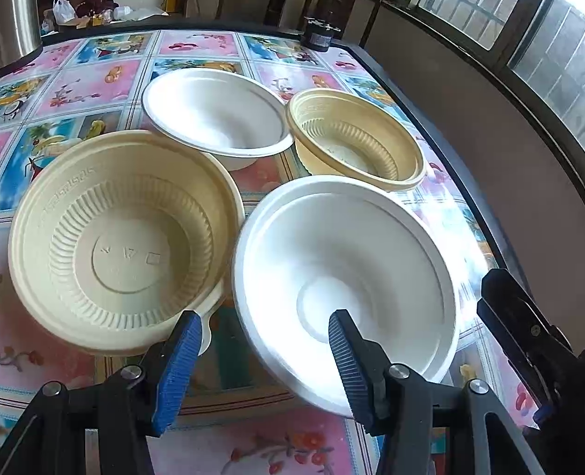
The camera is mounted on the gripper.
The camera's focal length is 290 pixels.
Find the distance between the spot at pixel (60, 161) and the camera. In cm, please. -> 14 cm
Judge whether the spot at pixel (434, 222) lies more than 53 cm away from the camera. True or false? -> False
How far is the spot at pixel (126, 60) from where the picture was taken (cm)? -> 31 cm
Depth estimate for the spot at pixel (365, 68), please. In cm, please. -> 50 cm
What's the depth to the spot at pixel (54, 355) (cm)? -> 12 cm
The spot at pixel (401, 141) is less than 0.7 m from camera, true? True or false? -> True
